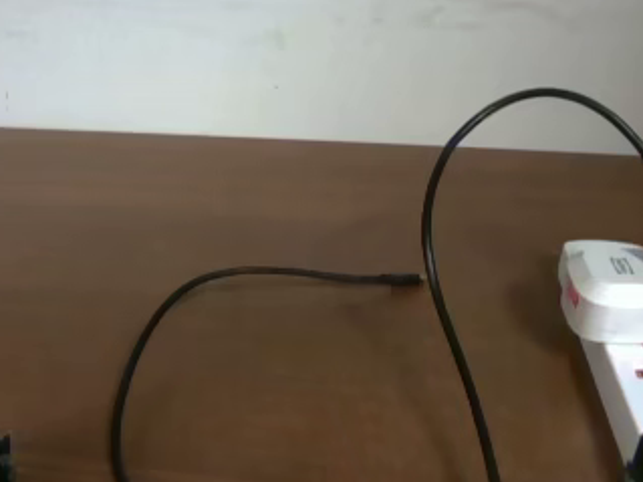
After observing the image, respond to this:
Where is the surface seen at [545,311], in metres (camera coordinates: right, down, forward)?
(0.137, 0.043, 0.403)

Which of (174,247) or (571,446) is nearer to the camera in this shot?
(571,446)

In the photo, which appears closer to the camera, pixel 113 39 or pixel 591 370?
pixel 591 370

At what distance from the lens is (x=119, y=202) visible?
1.680 ft

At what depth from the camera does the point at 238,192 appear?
53.1cm

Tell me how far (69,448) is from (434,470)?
0.558 ft

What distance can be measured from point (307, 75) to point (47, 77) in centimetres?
24.6

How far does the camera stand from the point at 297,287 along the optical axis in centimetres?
42.0

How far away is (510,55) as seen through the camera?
1.854 ft

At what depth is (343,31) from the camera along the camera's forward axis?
0.565 meters

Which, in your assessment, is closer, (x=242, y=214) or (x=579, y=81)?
(x=242, y=214)

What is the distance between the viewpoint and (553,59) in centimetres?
56.3

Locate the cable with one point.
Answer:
(458, 341)

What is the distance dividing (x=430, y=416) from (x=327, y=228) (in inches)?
7.39

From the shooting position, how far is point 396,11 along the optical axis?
21.78 inches

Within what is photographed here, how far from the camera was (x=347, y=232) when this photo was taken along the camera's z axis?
1.576 feet

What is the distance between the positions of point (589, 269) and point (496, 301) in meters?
0.079

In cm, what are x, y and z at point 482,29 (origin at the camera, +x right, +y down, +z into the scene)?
(13.8, -18.2, 55.5)
